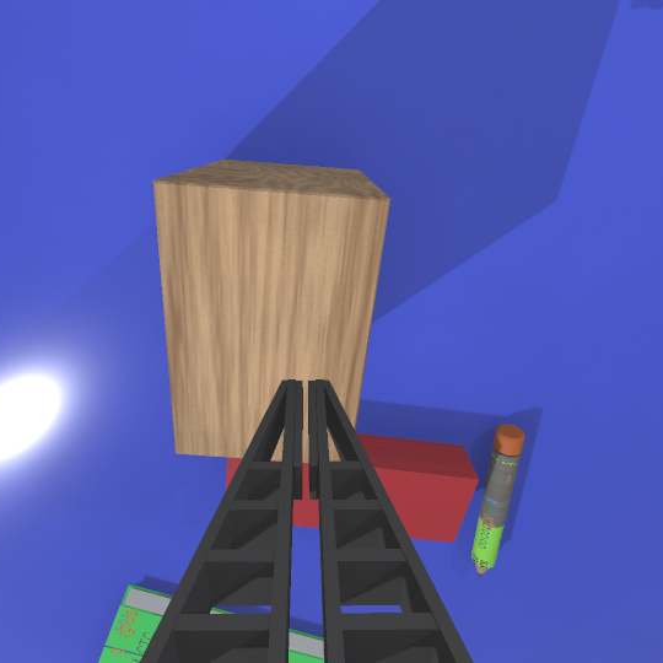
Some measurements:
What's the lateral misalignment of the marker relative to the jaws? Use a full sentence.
The lateral offset of the marker from the gripper fingertips is 9.2 cm right.
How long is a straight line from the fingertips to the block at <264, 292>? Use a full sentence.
The distance separating the block at <264, 292> from the fingertips is 2.7 cm.
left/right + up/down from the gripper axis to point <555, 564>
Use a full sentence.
Relative to where the gripper currently aims, point <555, 564> lies 14.2 cm right and 17.7 cm down.
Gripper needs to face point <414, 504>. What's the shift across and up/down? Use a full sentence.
The lateral and vertical move bringing the gripper in line with point <414, 504> is 5.0 cm right and 10.7 cm down.
